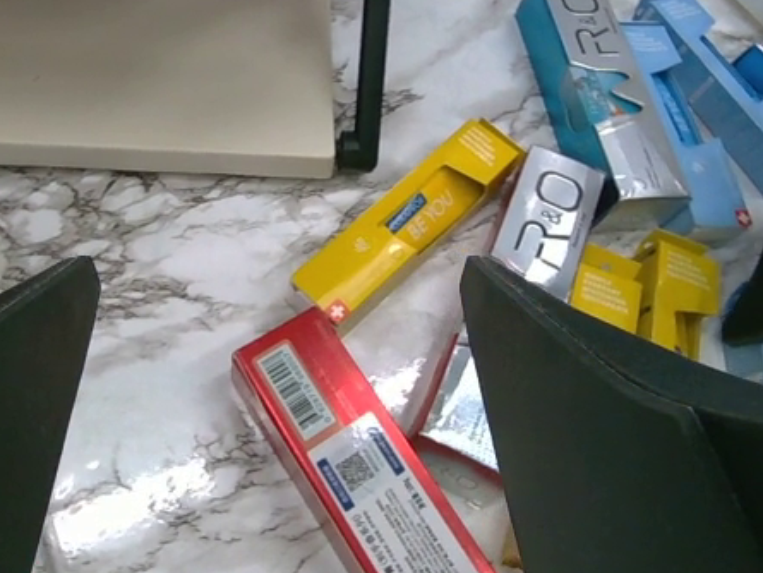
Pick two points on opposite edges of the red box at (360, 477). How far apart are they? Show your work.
Real size: about 5.2 cm
Edges: (311, 509), (409, 446)
Apparent size = sqrt((409 - 311)^2 + (509 - 446)^2) = 117 px
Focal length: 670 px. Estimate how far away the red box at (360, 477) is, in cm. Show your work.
Depth = focal length * real size / apparent size = 670 * 5.2 / 117 = 29.8 cm
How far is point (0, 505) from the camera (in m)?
0.11
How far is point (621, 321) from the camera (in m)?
0.35
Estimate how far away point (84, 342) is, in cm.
14.7
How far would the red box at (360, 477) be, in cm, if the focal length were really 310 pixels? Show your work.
Depth = focal length * real size / apparent size = 310 * 5.2 / 117 = 13.8 cm
